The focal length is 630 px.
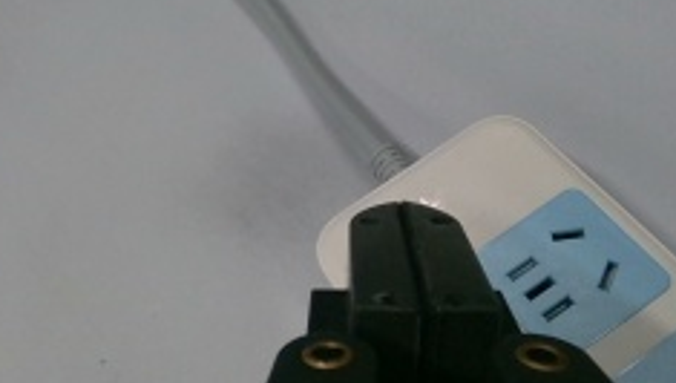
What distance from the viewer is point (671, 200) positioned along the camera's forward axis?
0.179 m

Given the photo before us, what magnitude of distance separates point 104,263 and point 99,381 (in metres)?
0.043

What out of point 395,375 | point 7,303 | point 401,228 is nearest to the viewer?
point 395,375

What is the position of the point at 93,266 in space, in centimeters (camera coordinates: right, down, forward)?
(-8.7, 2.7, 22.2)

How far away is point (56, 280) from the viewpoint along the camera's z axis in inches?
8.81

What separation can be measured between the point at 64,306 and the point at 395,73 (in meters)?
0.144

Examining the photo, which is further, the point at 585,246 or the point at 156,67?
the point at 156,67

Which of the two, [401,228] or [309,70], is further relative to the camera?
[309,70]

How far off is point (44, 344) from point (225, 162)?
8.8 centimetres

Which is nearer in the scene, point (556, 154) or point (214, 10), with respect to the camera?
point (556, 154)

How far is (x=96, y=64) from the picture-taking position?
11.07 inches

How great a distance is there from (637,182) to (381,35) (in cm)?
10.8

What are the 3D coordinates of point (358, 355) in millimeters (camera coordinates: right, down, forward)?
(2, 18, 69)

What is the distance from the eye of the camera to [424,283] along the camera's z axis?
0.259 feet

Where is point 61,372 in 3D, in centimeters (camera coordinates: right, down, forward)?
(-9.1, 6.0, 20.3)

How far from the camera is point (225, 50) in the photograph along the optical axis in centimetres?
26.2

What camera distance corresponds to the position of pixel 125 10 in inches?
11.68

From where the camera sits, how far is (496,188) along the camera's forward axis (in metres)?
0.163

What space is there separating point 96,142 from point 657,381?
0.709 ft

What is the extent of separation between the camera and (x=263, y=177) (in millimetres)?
222

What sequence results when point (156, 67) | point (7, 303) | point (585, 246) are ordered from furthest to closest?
point (156, 67), point (7, 303), point (585, 246)

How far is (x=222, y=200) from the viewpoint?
8.74 inches

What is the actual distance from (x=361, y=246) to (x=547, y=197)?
0.275 ft
